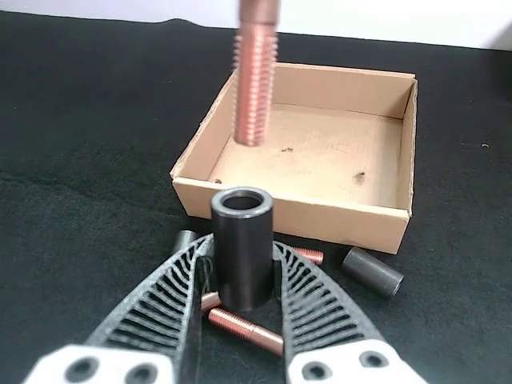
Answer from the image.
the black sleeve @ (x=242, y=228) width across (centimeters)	1.9
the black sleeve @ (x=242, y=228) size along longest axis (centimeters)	4.3
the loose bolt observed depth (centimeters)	22.6
